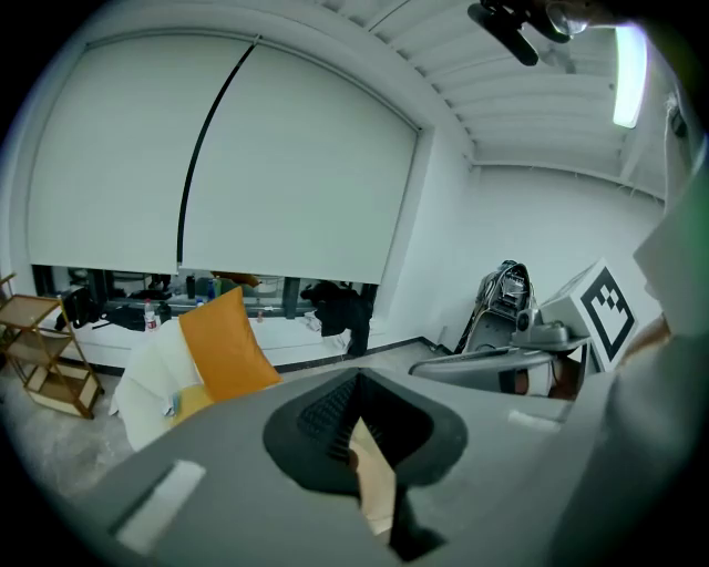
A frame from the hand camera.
Input: Can you tell if the surface at (373, 268) is more than 90cm away from the camera?
A: Yes
B: No
Output: A
Input: I need to know which of the surface at (368, 171) and the surface at (223, 164) is farther from the camera.
A: the surface at (368, 171)
B: the surface at (223, 164)
Output: A
Input: How far is the surface at (368, 171) to the surface at (479, 276)?
A: 172cm
B: 39cm
C: 82cm
D: 19cm
Output: A
